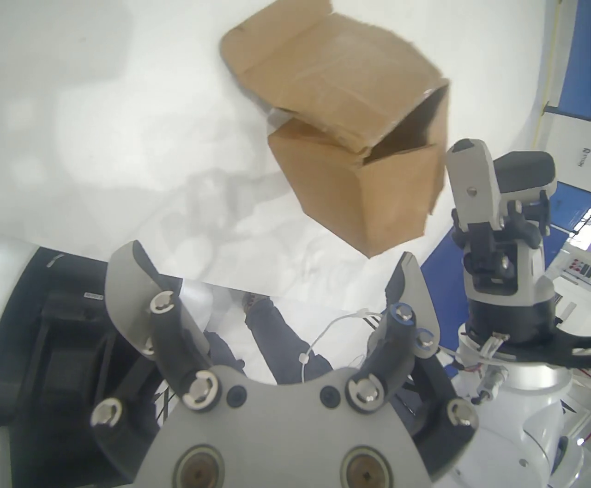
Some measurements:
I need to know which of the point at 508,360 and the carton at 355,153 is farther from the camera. The point at 508,360.
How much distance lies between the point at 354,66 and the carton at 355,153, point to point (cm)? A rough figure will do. 5 centimetres.
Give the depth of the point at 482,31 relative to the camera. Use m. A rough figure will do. 0.22 metres.
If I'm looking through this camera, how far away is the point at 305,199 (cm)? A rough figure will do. 18 centimetres.
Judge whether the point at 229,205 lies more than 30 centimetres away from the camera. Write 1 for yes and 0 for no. 0
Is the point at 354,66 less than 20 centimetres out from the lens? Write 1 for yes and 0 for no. 1
